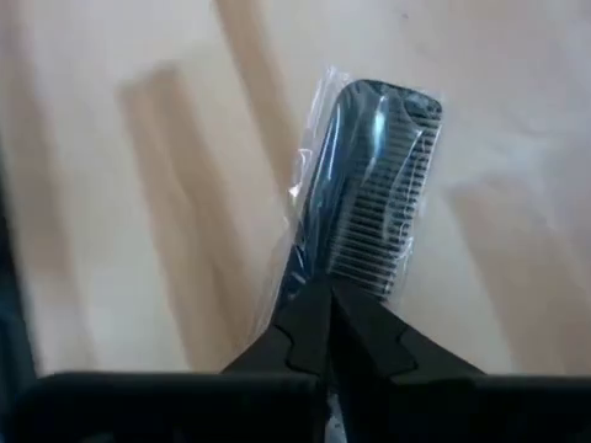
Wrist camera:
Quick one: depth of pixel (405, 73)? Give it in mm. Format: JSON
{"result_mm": 88}
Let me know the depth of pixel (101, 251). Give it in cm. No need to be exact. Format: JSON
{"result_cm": 10}
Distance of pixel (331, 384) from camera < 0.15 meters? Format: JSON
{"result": true}
